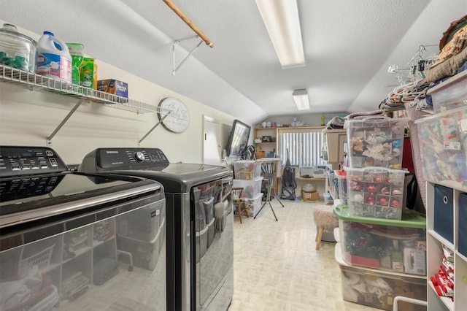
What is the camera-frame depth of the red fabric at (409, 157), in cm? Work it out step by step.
Opposite edges: (405, 137), (409, 172)
Actual span across the view ≈ 32.4 cm
Apparent span = sqrt((409 - 405)^2 + (172 - 137)^2) = 35 px
Focal length ≈ 220 px
Depth = focal length * actual span / apparent span = 220 * 32.4 / 35 = 203.7 cm
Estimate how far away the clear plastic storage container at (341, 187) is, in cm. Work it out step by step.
Opposite edges: (340, 170), (343, 203)
Actual span across the view ≈ 34.1 cm
Apparent span = sqrt((343 - 340)^2 + (203 - 170)^2) = 33 px
Depth = focal length * actual span / apparent span = 220 * 34.1 / 33 = 227.3 cm
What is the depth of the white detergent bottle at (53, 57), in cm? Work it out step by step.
Opposite edges: (51, 31), (51, 77)
Actual span across the view ≈ 22.8 cm
Apparent span = 77 - 31 = 46 px
Depth = focal length * actual span / apparent span = 220 * 22.8 / 46 = 109.0 cm
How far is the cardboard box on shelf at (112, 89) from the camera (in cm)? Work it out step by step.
Opposite edges: (97, 81), (128, 91)
Actual span across the view ≈ 22.3 cm
Apparent span = sqrt((128 - 97)^2 + (91 - 81)^2) = 33 px
Depth = focal length * actual span / apparent span = 220 * 22.3 / 33 = 148.7 cm
